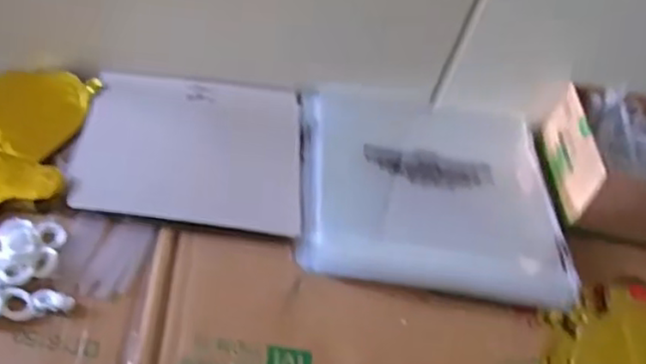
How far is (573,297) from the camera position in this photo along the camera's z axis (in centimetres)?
59.1

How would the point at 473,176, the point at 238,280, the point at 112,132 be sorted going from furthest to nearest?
the point at 473,176
the point at 112,132
the point at 238,280

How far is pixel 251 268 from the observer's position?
21.53 inches

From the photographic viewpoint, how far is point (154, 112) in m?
0.62

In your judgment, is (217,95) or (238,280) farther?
(217,95)

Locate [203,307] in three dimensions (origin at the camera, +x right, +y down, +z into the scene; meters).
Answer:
(-0.094, 0.097, 0.512)

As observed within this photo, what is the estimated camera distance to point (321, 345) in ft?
1.70

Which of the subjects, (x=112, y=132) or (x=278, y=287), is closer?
(x=278, y=287)

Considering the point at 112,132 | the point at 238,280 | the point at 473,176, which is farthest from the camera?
the point at 473,176

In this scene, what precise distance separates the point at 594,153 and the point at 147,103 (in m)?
0.39

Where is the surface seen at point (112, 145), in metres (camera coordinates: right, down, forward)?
(-0.192, -0.034, 0.588)

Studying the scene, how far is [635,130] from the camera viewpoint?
692 mm

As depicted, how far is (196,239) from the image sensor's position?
0.55 meters

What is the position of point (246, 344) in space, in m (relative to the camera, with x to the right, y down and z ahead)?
(-0.059, 0.122, 0.502)

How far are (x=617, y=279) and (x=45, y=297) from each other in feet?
1.56

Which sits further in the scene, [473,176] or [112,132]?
[473,176]

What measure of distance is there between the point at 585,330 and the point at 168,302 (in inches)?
12.77

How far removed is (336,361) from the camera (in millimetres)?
512

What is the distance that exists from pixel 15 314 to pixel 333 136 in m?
0.34

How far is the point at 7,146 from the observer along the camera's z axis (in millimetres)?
571

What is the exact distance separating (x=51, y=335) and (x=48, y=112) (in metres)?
0.24

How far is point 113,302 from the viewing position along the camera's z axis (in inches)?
19.50

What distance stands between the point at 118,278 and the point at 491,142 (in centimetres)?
38.5
